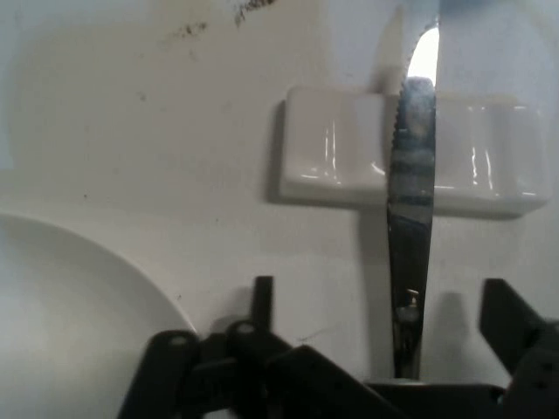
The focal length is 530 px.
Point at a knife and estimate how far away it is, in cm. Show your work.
Location: (412, 156)
Edge pixels: (388, 198), (432, 200)
Apparent size = √((432 - 388)² + (200 - 198)²) = 44 px
Physical size ≈ 1.7 cm
Depth = focal length · physical size / apparent size = 530 · 1.7 / 44 = 20.5 cm
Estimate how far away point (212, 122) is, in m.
0.221
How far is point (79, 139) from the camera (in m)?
0.216
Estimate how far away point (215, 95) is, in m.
0.224
